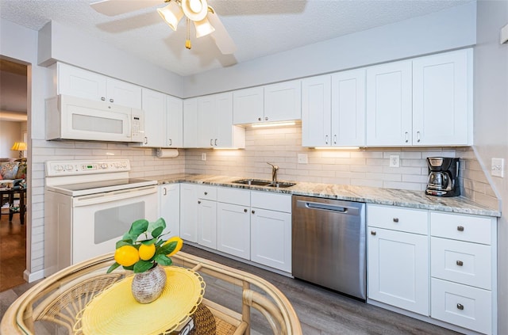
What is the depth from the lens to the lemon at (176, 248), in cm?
93.7
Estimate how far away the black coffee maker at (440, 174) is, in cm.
186.9
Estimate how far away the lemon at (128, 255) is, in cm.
79.7
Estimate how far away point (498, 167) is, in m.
1.44
